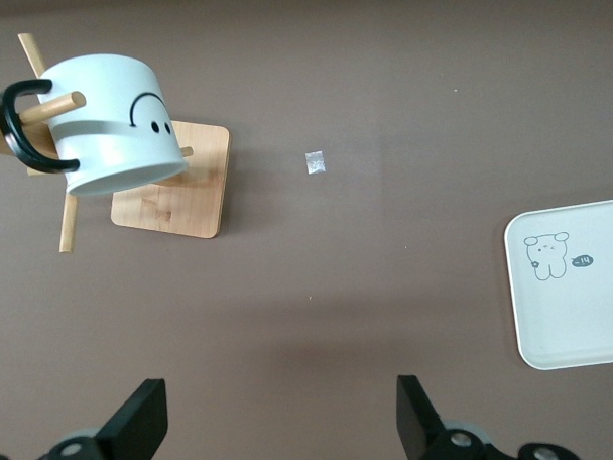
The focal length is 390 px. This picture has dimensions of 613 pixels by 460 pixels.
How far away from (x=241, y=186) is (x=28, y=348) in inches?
16.24

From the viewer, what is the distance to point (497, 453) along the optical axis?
104mm

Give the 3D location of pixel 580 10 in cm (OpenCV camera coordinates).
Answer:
(36.5, -29.2, 52.3)

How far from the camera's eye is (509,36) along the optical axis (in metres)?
0.53

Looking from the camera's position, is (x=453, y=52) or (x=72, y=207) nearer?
(x=72, y=207)

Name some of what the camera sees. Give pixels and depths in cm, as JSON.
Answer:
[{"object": "cup", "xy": [114, 122], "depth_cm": 28.4}, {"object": "small pale scrap", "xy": [315, 163], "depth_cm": 55.3}]

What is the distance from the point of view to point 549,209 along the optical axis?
0.53 meters

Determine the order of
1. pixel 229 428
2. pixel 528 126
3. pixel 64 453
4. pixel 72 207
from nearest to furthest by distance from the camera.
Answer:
pixel 64 453, pixel 72 207, pixel 528 126, pixel 229 428

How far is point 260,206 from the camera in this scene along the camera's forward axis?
560 millimetres

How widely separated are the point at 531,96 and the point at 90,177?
1.782 feet

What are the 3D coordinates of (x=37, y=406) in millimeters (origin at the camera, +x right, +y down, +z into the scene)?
(-412, 270, 590)

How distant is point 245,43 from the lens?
557 millimetres

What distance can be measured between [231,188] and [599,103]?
20.25 inches

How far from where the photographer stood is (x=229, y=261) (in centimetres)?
56.4

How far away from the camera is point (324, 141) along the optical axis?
551mm

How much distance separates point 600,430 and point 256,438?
0.48 m

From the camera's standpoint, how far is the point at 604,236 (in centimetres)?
52.3

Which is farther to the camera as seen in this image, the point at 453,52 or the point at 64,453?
the point at 453,52
